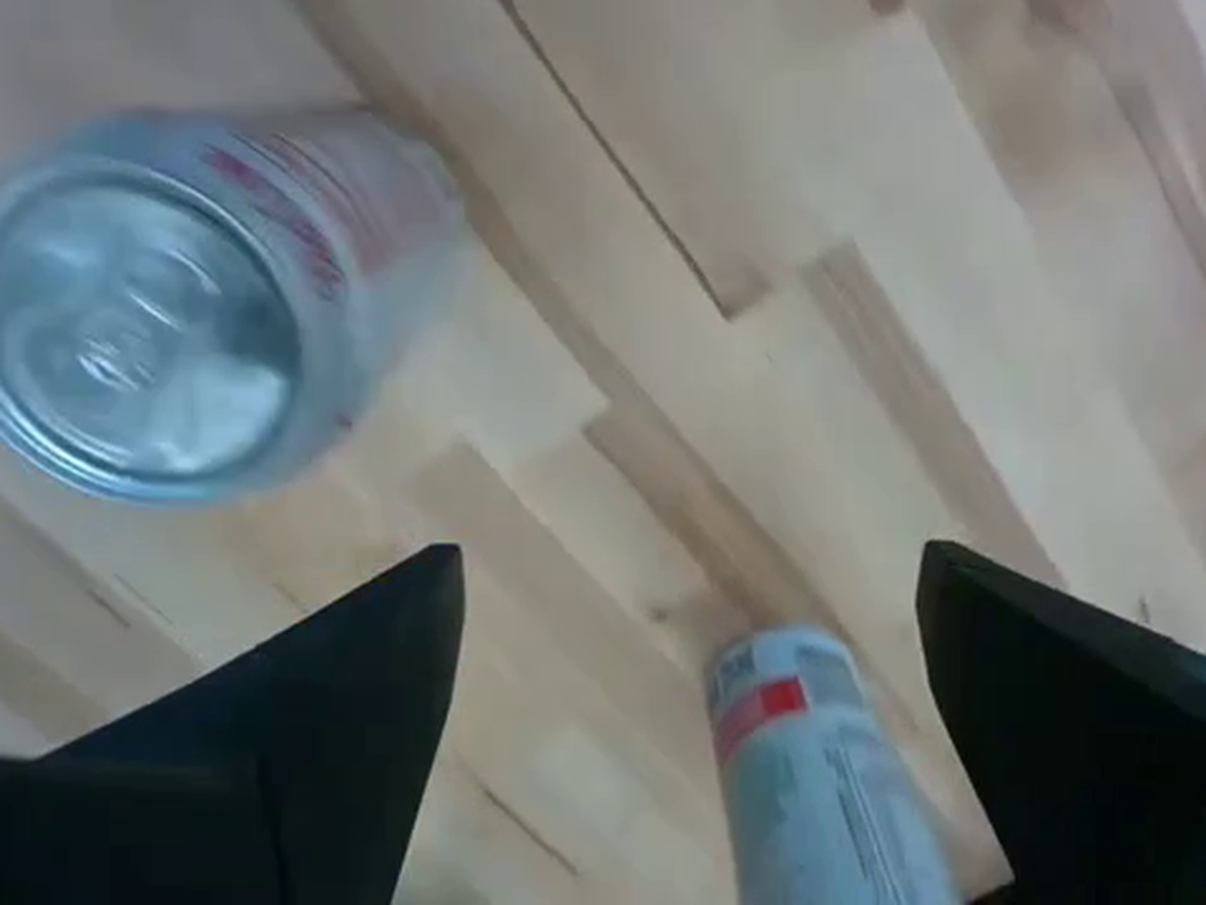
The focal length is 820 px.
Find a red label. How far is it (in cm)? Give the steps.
Location: (775, 700)
Edge pixels: (713, 740), (801, 687)
Span in pixels = √((801 − 713)² + (740 − 687)²) = 103 px
Real span ≈ 3.5 cm
Depth = focal length × real span / span in pixels = 820 × 3.5 / 103 = 27.9 cm
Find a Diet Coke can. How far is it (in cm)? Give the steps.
Location: (189, 305)
Edge pixels: (198, 117), (207, 502)
Span in pixels = √((207 − 198)² + (502 − 117)²) = 385 px
Real span ≈ 6.2 cm
Depth = focal length × real span / span in pixels = 820 × 6.2 / 385 = 13.2 cm
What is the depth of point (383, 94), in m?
0.22
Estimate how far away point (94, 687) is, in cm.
29.3
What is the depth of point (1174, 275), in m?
0.25
